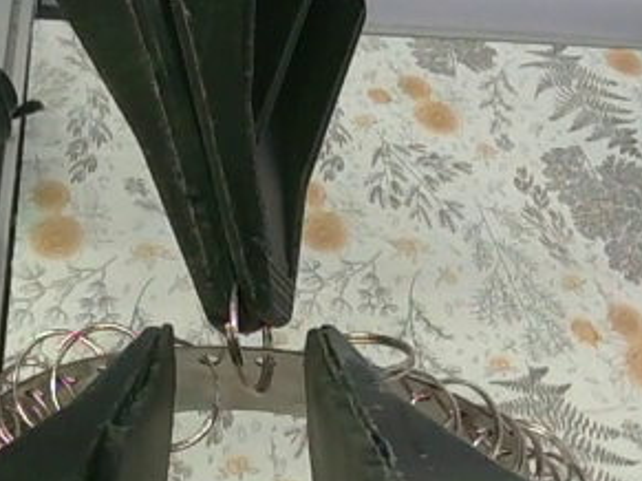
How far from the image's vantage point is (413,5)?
0.910 metres

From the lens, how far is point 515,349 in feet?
2.104

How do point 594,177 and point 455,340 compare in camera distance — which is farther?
point 594,177

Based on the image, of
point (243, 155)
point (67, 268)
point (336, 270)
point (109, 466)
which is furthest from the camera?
point (336, 270)

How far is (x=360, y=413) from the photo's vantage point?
0.340 ft

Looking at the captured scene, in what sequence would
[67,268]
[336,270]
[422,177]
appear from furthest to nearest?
[422,177], [336,270], [67,268]

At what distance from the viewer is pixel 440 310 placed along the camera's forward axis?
64.9 cm

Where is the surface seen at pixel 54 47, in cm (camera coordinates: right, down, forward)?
(-23.6, -17.0, 74.4)

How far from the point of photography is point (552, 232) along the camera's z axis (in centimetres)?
72.2

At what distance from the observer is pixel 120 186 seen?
0.661 metres

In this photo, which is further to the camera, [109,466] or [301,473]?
[301,473]

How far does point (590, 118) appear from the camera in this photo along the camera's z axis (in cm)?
82.4

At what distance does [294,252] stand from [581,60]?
773 millimetres

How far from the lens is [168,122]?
0.150 metres

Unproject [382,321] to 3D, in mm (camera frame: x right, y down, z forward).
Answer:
(44, 58, 633)

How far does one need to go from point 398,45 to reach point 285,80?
0.674 meters

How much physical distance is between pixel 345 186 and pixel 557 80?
275mm

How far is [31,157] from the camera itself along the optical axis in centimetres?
66.1

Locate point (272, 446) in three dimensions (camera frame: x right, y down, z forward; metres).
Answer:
(-0.032, 0.132, 0.554)

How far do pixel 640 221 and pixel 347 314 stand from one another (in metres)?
0.286

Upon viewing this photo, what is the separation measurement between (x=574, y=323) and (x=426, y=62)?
29.5 centimetres

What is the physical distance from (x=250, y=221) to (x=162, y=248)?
1.598 ft

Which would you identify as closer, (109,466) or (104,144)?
(109,466)
